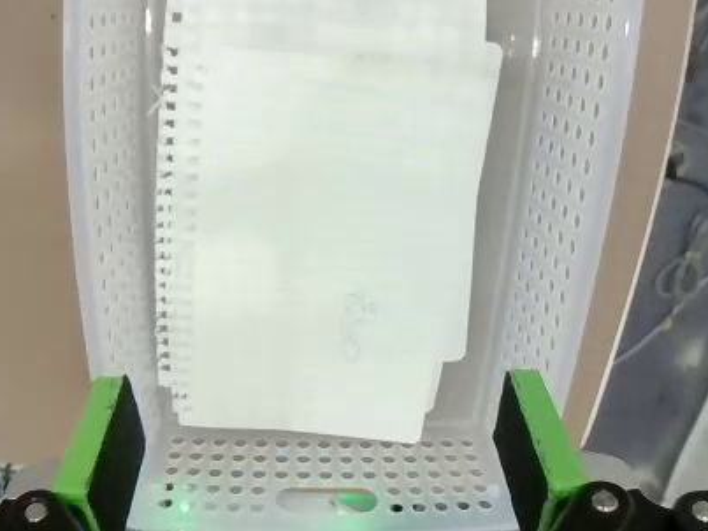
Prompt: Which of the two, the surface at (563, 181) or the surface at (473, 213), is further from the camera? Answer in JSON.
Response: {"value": "surface at (473, 213)"}

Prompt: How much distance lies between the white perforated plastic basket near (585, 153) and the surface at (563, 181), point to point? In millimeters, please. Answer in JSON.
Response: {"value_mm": 25}

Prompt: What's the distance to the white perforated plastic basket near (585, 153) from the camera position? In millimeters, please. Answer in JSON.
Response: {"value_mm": 250}

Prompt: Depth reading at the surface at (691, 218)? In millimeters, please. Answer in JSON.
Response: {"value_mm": 1314}

